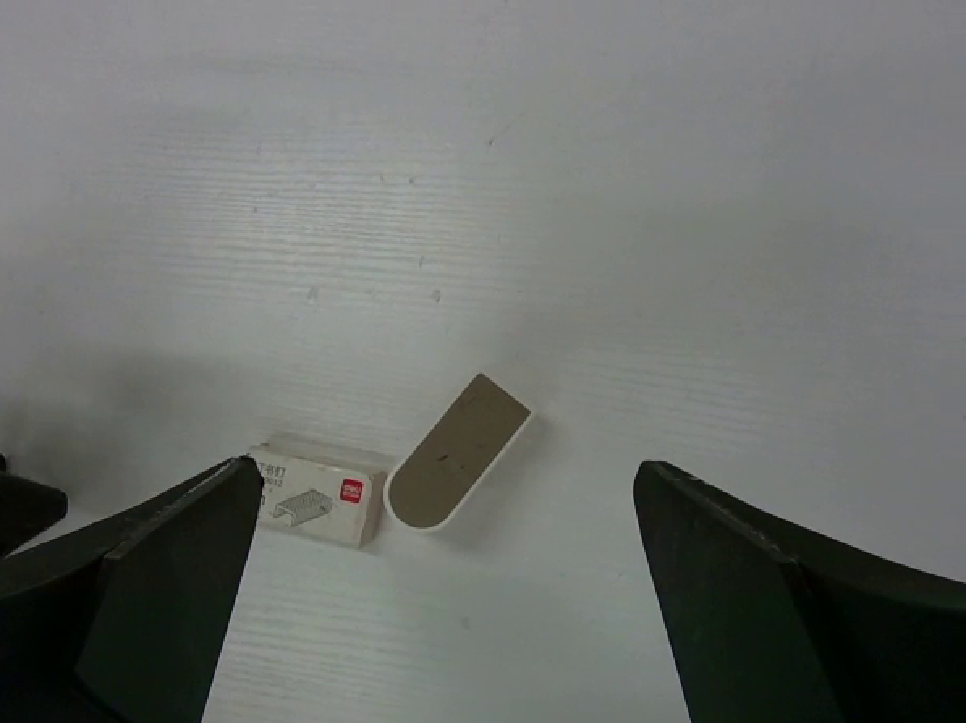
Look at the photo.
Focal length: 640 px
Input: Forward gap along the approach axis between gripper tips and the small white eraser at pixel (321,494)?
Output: 48 millimeters
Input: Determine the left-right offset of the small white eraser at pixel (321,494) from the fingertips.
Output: left by 47 millimeters
